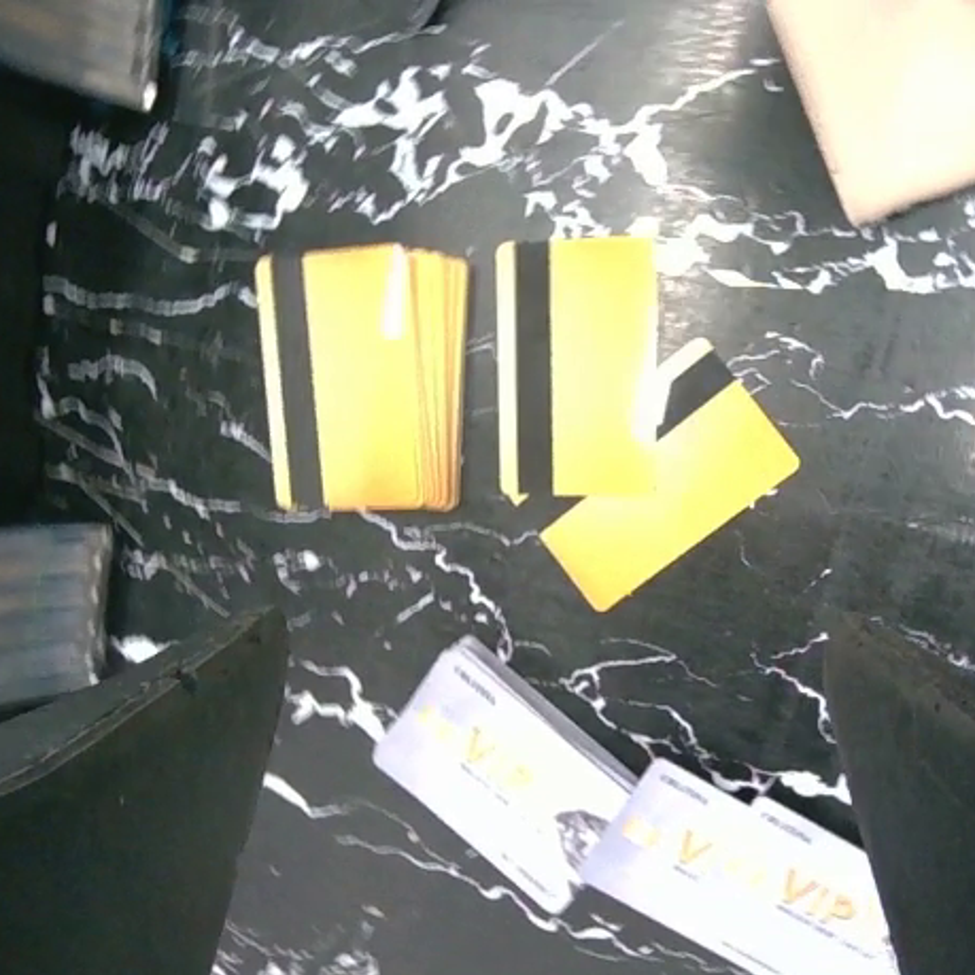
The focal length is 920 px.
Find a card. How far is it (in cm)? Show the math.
Pixel: (502, 774)
Edge pixels: (414, 693), (593, 847)
Size in the image = sqrt((593 - 414)^2 + (847 - 693)^2) = 236 px
Actual size ≈ 8.1 cm
Depth = focal length * actual size / size in the image = 920 * 8.1 / 236 = 31.6 cm
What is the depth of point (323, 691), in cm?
35.0
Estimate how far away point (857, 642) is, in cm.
13.4
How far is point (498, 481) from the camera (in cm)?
32.3
